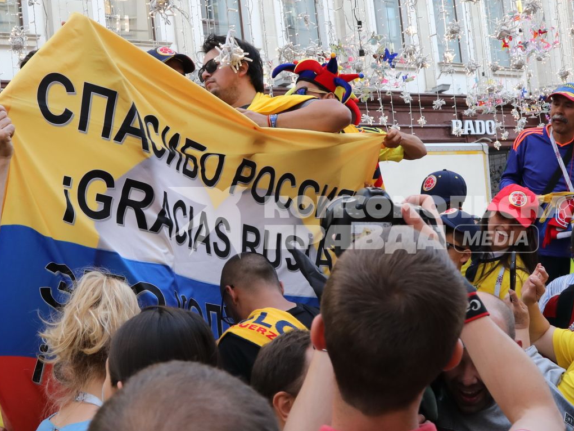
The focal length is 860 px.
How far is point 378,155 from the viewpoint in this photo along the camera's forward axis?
4.69 meters

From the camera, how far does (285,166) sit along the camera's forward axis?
4.26 metres

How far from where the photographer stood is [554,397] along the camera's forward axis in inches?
87.9

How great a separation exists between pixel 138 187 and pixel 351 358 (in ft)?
7.53

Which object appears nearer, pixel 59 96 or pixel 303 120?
pixel 59 96

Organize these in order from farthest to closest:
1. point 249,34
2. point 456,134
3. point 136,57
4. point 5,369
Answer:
point 456,134
point 249,34
point 136,57
point 5,369

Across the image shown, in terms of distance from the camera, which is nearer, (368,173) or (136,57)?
(136,57)

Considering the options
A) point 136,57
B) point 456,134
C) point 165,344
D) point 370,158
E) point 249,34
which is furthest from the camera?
point 456,134

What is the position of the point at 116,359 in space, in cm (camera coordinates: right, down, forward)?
(-45, 39, 236)

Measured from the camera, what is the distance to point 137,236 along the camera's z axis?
3.75m

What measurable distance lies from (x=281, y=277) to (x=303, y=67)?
3.98 ft

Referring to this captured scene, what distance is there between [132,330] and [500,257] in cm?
252

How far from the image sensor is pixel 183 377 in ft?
4.39

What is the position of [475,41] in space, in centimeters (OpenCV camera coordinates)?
(357, -330, 1602)

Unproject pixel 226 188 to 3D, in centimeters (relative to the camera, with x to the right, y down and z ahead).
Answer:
(-28, -12, 408)

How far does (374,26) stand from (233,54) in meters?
11.2

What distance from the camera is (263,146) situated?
4.20 meters

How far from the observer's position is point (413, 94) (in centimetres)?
1568

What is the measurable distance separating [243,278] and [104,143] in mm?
824

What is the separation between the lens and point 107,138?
375cm

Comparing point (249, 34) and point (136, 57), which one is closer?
point (136, 57)

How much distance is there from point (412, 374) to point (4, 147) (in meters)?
2.00

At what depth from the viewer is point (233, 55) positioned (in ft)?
14.7
